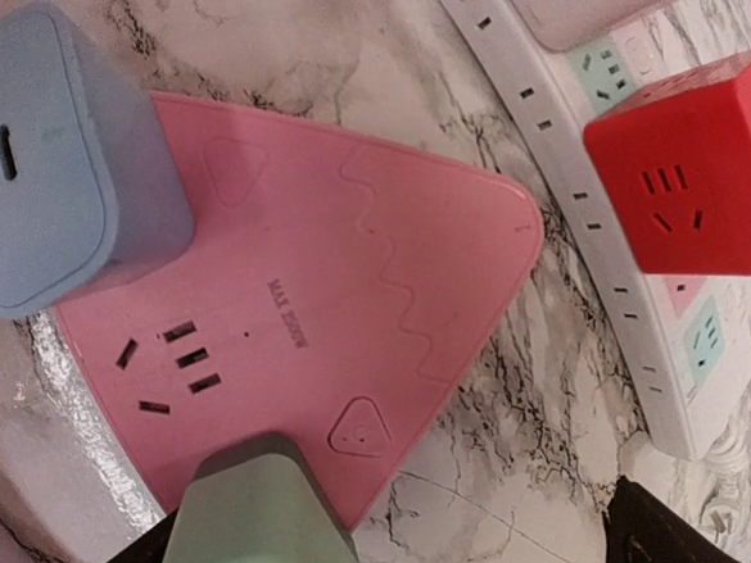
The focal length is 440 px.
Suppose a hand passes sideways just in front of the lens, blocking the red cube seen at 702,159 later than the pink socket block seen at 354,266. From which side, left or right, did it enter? Left
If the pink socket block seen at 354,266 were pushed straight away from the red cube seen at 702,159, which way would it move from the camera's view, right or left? Left
